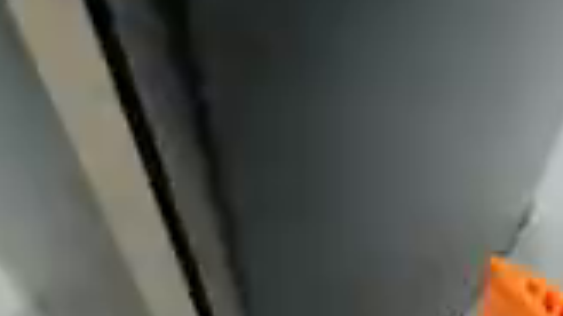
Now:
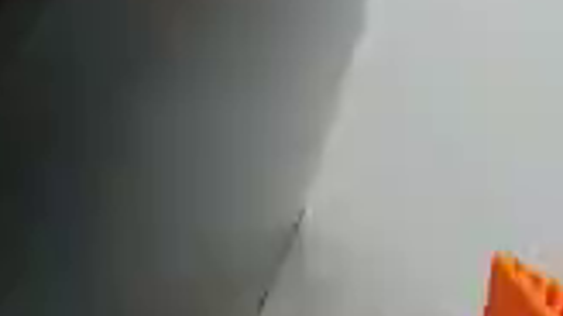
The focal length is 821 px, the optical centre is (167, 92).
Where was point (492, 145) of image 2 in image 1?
out of view
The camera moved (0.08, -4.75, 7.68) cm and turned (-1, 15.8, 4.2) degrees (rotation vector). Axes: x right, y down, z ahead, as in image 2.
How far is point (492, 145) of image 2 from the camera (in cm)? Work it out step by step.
Match in image 1: out of view, so can't triangulate
Estimated depth ≈ 103.6 cm
